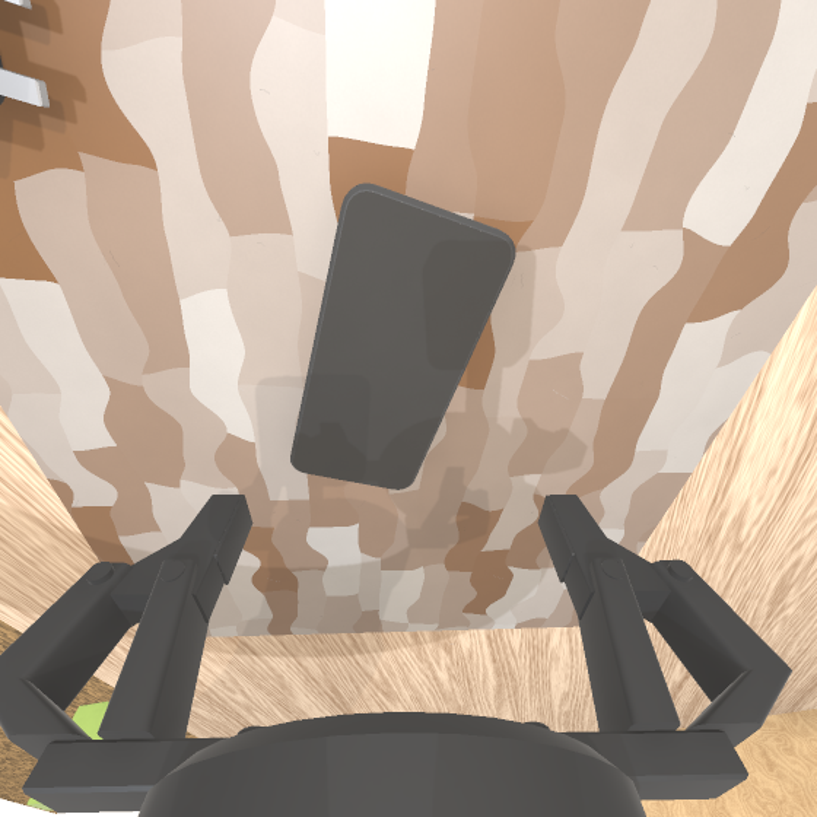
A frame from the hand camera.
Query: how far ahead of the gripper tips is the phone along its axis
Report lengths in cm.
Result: 8.2
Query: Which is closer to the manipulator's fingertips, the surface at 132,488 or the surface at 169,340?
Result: surface at 169,340
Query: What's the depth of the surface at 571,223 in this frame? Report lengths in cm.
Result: 15.3
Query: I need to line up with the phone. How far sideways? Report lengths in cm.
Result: left: 0.1
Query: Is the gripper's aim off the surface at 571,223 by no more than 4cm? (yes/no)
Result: no
